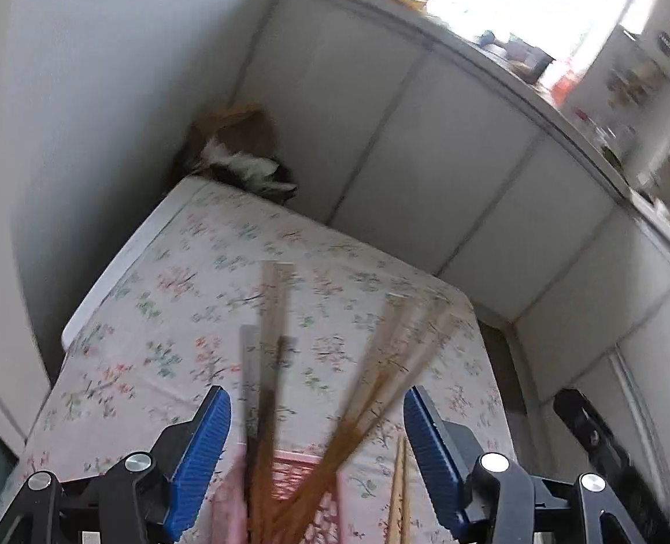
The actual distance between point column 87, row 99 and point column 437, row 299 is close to 622 mm.
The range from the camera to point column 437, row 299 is 625 mm.
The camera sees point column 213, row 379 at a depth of 330 mm.
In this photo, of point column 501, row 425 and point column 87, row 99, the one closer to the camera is point column 87, row 99.
